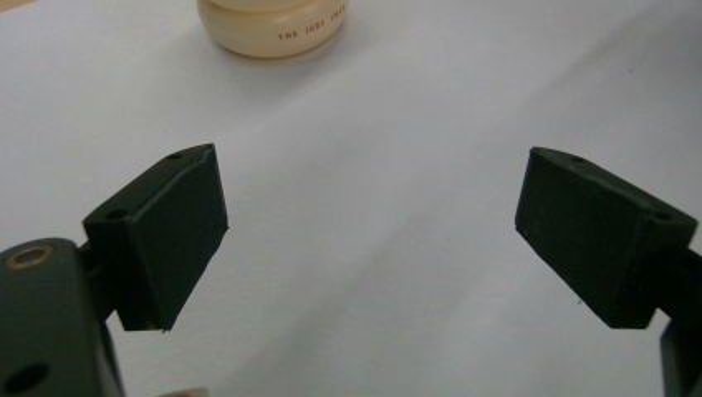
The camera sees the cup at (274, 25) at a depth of 8 in.
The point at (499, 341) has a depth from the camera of 6 in.
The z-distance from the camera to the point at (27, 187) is 8 in.
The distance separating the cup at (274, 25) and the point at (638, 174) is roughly 9 in.
